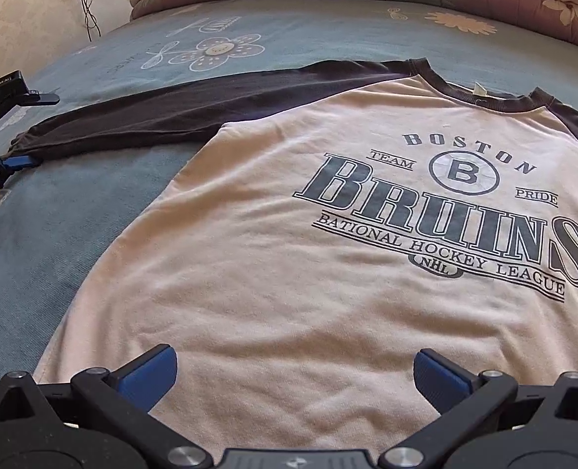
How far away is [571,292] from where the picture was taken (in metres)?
0.186

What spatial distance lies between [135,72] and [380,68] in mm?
416

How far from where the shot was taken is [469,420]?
0.205 feet

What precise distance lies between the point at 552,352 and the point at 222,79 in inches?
18.39

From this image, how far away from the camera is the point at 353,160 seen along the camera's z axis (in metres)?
0.306

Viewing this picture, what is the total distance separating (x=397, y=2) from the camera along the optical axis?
0.741 metres

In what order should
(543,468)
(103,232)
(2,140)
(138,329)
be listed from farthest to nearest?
1. (2,140)
2. (103,232)
3. (138,329)
4. (543,468)

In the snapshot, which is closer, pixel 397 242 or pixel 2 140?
pixel 397 242

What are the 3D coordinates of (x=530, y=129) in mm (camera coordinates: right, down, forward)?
(253, -116, 319)

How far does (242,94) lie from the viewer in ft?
1.332

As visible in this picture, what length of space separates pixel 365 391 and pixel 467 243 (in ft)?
0.402

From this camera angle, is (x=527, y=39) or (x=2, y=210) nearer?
(x=2, y=210)

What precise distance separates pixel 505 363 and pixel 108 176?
0.375 m

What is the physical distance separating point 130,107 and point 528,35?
775mm

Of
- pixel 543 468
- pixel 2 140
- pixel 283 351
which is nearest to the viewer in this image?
pixel 543 468

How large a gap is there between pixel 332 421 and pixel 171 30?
88.1 cm

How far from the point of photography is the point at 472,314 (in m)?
0.186

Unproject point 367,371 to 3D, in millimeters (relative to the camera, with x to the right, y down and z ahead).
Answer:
(41, 71, 179)

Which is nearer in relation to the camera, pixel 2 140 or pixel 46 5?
pixel 2 140

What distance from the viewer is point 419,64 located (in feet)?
1.322

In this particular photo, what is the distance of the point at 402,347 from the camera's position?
184mm

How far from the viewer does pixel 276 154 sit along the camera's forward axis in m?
0.315

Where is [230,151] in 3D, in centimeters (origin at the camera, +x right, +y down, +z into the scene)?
(-5.1, -7.3, 31.4)
